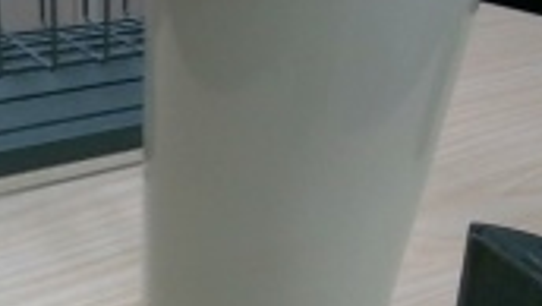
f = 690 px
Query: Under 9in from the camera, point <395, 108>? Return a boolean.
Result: True
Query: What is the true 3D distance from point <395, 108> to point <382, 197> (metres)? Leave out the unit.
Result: 0.023
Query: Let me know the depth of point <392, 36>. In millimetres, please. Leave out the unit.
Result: 150
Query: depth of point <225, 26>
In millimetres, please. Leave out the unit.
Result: 149
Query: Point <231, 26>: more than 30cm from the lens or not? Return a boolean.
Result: False
